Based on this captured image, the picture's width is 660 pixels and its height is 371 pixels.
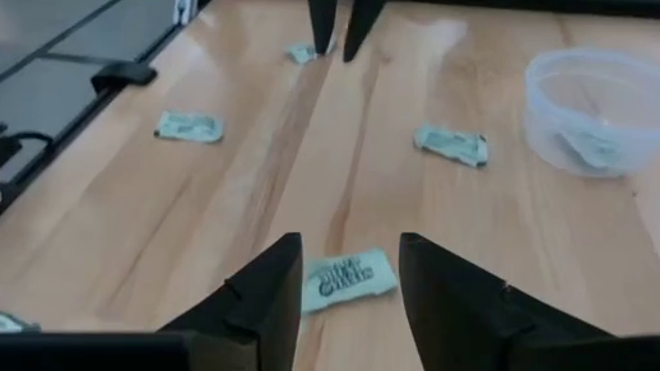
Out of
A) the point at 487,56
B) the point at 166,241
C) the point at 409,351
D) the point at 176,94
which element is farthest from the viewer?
the point at 487,56

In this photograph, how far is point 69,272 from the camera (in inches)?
9.30

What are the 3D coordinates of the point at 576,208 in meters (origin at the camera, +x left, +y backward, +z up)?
(-0.162, -0.279, -0.015)

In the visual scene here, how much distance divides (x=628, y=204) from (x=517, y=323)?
27.8 cm

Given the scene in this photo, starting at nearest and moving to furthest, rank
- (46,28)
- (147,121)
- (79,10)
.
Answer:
(147,121) < (46,28) < (79,10)

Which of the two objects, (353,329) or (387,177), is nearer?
(353,329)

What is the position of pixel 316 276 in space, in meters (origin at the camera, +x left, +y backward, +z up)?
(0.008, -0.238, -0.052)

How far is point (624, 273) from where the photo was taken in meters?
0.24

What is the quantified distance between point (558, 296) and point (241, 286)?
0.718 ft

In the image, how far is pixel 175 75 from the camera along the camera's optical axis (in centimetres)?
38.7

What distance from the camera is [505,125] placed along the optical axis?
0.34 m

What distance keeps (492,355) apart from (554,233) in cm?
23.1

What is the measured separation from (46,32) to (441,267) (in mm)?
2767

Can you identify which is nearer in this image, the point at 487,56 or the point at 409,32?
the point at 487,56

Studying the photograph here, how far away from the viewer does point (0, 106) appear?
168.5cm

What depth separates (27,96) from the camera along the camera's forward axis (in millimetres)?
1738

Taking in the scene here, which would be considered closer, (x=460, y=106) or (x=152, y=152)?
(x=152, y=152)

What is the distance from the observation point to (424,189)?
28.9 centimetres

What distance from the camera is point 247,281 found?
0.08 metres

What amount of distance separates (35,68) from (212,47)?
2016 millimetres

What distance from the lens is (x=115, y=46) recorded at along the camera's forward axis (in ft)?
6.74

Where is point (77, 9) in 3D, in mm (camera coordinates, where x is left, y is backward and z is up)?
(1526, -2374, 1059)

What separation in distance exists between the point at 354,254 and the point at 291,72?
0.709 feet
